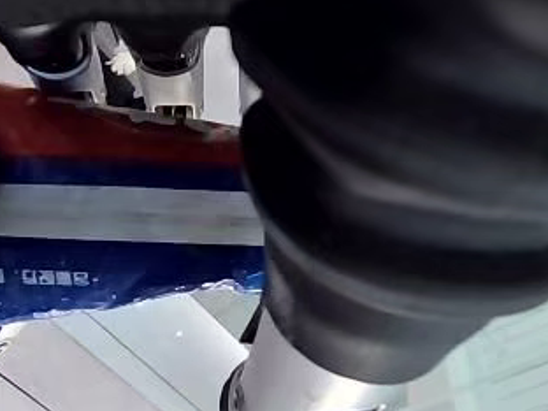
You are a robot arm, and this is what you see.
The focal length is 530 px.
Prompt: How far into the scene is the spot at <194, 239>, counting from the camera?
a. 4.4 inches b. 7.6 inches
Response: a

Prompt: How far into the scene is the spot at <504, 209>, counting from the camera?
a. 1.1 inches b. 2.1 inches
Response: b

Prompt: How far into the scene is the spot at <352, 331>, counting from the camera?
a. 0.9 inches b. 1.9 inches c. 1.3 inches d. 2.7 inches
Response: d

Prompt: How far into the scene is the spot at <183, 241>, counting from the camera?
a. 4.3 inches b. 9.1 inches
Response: a

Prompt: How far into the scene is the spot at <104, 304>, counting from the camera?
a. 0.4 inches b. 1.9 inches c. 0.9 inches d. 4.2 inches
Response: d

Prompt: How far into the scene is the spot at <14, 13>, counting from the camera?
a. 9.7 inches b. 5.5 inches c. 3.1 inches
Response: c

